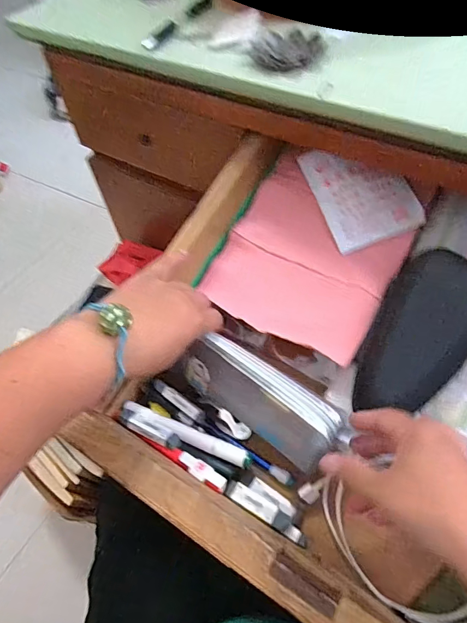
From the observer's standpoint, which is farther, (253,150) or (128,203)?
(128,203)

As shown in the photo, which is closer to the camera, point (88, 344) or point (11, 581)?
point (88, 344)

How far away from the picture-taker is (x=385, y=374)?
0.377m

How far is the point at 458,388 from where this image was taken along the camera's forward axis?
1.281 ft

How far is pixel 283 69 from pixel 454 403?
1.164ft

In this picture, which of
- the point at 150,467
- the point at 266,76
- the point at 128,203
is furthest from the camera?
the point at 128,203

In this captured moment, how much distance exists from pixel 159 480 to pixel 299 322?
203mm

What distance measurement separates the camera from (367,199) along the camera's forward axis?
0.454 meters

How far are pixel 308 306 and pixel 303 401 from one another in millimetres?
112

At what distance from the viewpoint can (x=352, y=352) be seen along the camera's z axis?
0.407m

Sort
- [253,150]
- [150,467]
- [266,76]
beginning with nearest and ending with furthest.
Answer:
[150,467] < [266,76] < [253,150]

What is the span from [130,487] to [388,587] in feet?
0.761

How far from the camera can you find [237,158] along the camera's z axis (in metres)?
0.456

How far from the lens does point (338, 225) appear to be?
1.485ft

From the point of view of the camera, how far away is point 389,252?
43.4 cm

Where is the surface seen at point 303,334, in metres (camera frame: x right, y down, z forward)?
(0.072, 0.023, 0.427)

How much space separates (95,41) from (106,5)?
0.295ft

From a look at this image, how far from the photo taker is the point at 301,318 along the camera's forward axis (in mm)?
435

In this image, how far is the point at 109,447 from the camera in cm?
35.3

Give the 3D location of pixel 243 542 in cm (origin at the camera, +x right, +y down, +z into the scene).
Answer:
(0.8, 16.8, 30.1)

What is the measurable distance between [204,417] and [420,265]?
0.852 ft

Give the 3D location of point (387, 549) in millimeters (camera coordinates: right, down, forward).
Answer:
(134, 206, 356)

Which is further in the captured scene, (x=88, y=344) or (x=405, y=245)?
(x=405, y=245)
